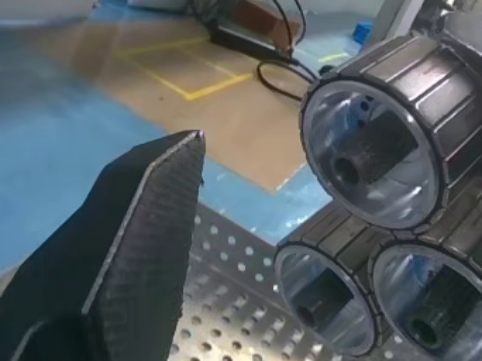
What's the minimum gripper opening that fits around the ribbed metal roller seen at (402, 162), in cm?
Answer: 3.7 centimeters
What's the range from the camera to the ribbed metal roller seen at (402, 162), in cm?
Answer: 10.7 centimeters
